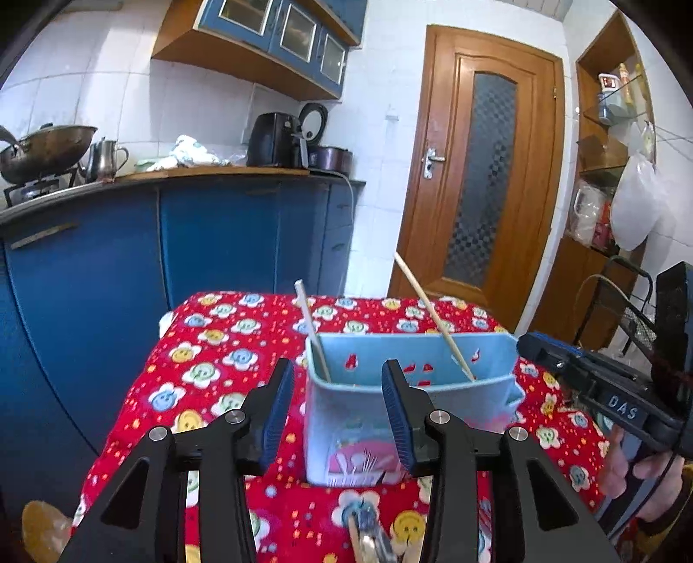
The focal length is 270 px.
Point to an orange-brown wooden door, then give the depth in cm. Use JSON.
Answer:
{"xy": [490, 164], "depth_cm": 115.7}

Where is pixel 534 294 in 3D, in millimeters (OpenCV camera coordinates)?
(1125, -13, 1262)

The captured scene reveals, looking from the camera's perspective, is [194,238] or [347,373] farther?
[194,238]

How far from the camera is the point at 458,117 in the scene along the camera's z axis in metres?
1.12

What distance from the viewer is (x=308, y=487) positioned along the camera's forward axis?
172 millimetres

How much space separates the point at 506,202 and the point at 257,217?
1.26 metres

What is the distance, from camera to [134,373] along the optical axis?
50.6cm

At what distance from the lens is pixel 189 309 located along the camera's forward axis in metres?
0.37

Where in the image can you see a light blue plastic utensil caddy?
(412,381)

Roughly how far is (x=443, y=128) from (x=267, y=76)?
967mm

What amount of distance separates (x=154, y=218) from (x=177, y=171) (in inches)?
4.48

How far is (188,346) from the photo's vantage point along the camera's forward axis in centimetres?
29.1

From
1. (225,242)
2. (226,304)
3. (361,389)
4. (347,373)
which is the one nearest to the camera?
(361,389)

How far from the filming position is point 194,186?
21.25 inches

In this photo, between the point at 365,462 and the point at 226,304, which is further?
the point at 226,304

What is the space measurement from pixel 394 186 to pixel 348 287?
725mm

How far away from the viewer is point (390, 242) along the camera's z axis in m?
1.56

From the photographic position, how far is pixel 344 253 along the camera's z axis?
1.60 meters

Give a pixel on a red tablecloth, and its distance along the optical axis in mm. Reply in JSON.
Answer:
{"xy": [225, 347], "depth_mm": 310}

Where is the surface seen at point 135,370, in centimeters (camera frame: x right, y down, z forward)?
(-51.2, 18.3, 50.7)
